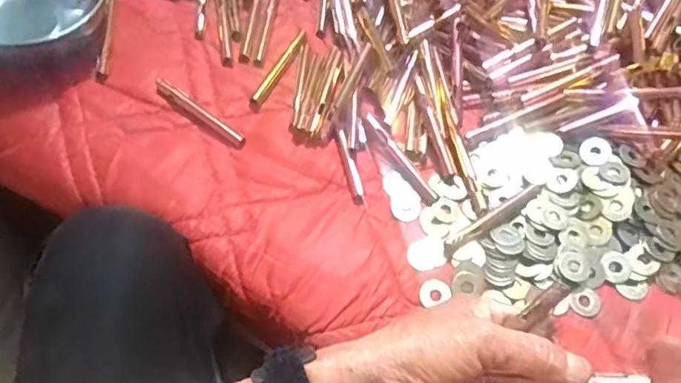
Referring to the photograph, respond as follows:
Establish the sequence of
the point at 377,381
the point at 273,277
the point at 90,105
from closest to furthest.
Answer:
the point at 377,381
the point at 273,277
the point at 90,105

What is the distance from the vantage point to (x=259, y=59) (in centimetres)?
48.1

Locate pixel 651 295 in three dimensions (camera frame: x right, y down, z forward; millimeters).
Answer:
(218, 73, 389)

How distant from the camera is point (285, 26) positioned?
50.8cm

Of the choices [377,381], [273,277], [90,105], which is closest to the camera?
[377,381]

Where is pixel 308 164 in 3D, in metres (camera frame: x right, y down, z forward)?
(-0.025, -0.021, 0.434)

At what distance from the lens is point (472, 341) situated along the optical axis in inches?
11.02

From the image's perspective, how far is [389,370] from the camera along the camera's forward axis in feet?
0.919

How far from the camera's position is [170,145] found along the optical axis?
0.435 meters

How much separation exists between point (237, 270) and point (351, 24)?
24.2cm

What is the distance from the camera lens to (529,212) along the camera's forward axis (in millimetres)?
413

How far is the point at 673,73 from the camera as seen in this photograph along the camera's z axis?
1.504 ft

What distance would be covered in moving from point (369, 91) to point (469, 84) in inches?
3.63

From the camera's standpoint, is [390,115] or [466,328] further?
[390,115]

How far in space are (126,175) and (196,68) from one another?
0.390 ft

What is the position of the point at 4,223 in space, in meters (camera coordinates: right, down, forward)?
(-0.350, 0.033, 0.578)

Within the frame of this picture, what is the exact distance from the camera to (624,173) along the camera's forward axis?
0.417 meters

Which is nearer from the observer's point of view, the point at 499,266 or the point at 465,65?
the point at 499,266

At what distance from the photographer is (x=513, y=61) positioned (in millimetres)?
465

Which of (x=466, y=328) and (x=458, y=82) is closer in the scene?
(x=466, y=328)

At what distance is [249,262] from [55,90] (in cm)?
21.9

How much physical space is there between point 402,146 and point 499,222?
0.310ft

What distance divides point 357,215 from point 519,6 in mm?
248
